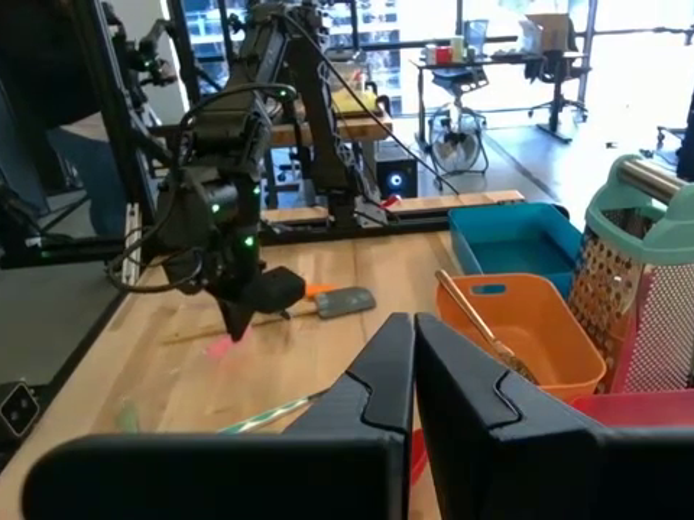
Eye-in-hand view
Comparing point (x=71, y=210) with point (x=347, y=483), the nearer to the camera is point (x=347, y=483).
Comparing point (x=7, y=211) with point (x=554, y=123), the nearer to the camera is point (x=7, y=211).
Comparing point (x=555, y=71) with point (x=360, y=256), the nearer to the camera is point (x=360, y=256).
Measured from the camera, point (x=422, y=291) is 28 in away.
